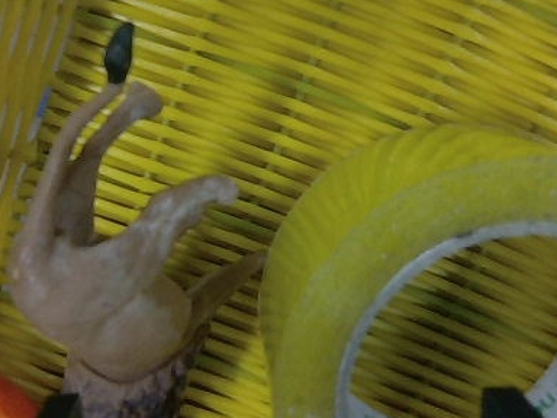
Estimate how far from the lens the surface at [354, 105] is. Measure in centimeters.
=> 19 cm.
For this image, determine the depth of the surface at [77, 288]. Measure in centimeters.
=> Depth: 15 cm.
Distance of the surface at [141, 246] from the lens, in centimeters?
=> 15 cm from the camera.
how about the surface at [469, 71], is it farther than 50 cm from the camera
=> Nope.
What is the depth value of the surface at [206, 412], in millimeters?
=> Close to 212 mm.
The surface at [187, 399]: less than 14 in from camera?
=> Yep.
